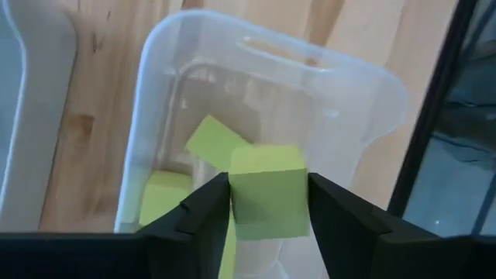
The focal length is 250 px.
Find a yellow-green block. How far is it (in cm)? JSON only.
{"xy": [267, 170], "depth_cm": 9.4}
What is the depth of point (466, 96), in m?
0.243
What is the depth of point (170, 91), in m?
0.189
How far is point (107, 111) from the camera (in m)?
0.182
